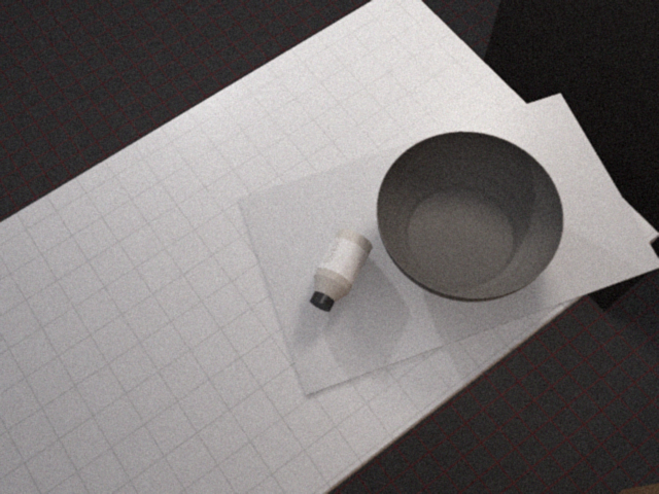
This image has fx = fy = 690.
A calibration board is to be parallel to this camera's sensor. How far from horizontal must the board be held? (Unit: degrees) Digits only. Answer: 23
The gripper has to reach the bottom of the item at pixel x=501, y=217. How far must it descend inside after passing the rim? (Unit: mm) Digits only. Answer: 78
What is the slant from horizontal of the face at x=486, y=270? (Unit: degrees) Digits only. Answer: 0
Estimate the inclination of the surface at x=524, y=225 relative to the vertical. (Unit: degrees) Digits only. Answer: 45
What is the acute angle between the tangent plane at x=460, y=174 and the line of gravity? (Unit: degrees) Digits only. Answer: 45
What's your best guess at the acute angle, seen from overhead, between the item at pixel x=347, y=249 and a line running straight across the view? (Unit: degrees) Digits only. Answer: 63
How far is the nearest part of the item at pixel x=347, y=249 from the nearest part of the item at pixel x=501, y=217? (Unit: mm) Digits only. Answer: 20
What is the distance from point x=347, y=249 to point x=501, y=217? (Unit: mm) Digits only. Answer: 227
